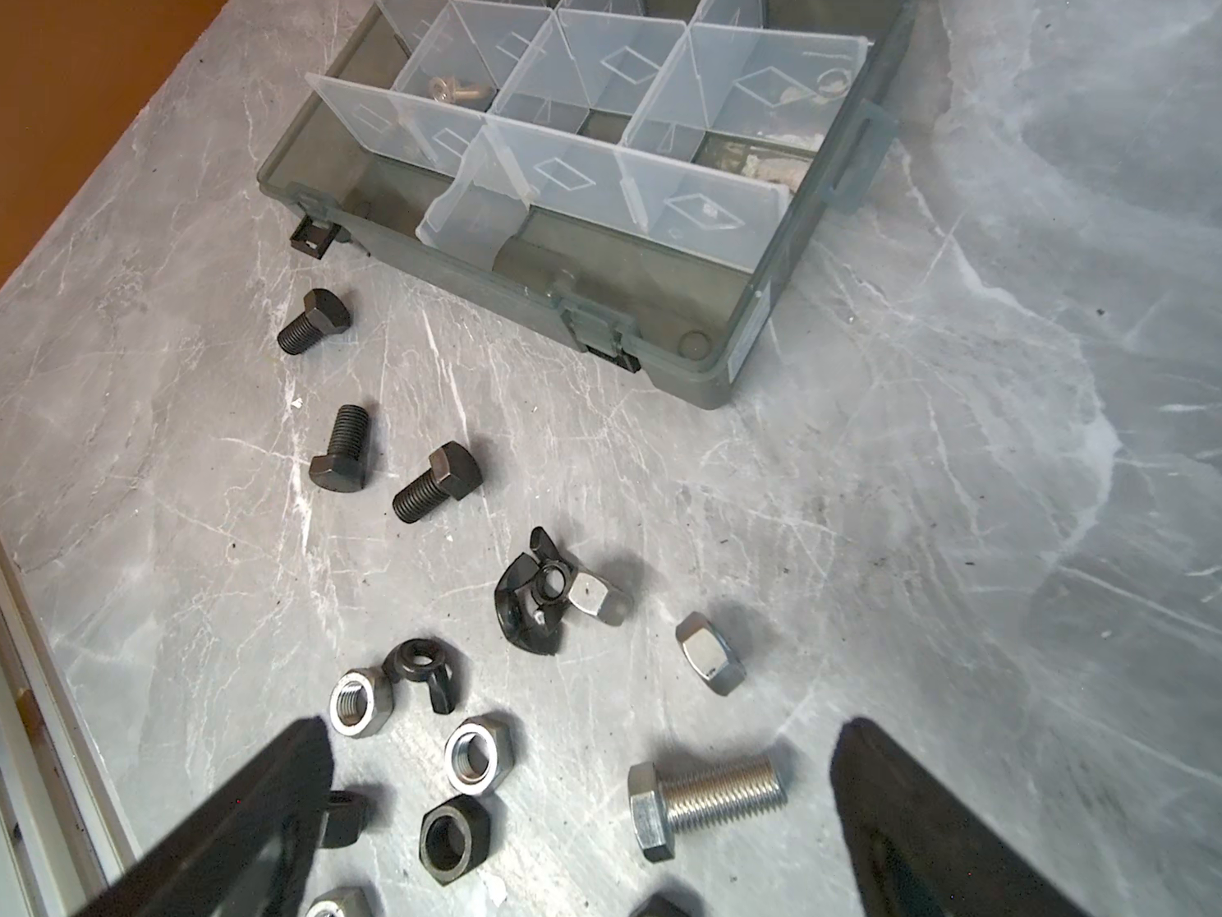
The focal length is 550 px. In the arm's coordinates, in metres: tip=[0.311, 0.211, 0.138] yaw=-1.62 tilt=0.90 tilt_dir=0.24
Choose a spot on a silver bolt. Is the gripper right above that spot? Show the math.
Silver bolt: at (725, 793)
Spot straight below the gripper: (687, 704)
Offset right in the image ≈ 0.013 m
Offset up in the image ≈ -0.023 m
Image right, in the arm's axes = (cos(yaw), sin(yaw)) = (cos(-1.62), sin(-1.62)) = (-0.049, -0.999)
Image up, in the arm's axes = (-sin(yaw), cos(yaw)) = (0.999, -0.049)
Move = offset right × image right + offset up × image up = 0.013 × (-0.049, -0.999) + (-0.023) × (0.999, -0.049) = (-0.024, -0.012) m
Target = tip + move = (0.311, 0.211) + (-0.024, -0.012) = (0.287, 0.199) m
Distance to move = √((-0.024)² + (-0.012)²) = 0.027 m
Lined up (within 0.02 m)? 0.027 ≥ 0.02, so no
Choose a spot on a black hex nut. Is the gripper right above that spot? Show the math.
Black hex nut: at (457, 827)
Spot straight below the gripper: (687, 704)
Offset right in the image ≈ -0.094 m
Offset up in the image ≈ -0.043 m
Image right, in the arm's axes = (cos(yaw), sin(yaw)) = (cos(-1.62), sin(-1.62)) = (-0.049, -0.999)
Image up, in the arm's axes = (-sin(yaw), cos(yaw)) = (0.999, -0.049)
Move = offset right × image right + offset up × image up = -0.094 × (-0.049, -0.999) + (-0.043) × (0.999, -0.049) = (-0.038, 0.096) m
Target = tip + move = (0.311, 0.211) + (-0.038, 0.096) = (0.273, 0.307) m
Distance to move = √((-0.038)² + 0.096²) = 0.103 m
Lined up (within 0.02 m)? 0.103 ≥ 0.02, so no
